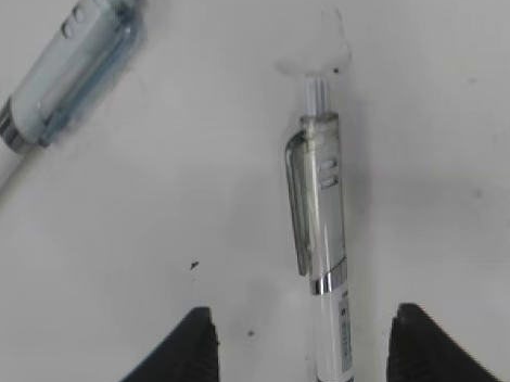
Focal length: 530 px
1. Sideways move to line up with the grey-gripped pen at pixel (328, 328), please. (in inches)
right: 0.4 inches
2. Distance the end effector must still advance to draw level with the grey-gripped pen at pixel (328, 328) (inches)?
approx. 1.4 inches
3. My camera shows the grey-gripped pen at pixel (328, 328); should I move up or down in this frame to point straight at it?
down
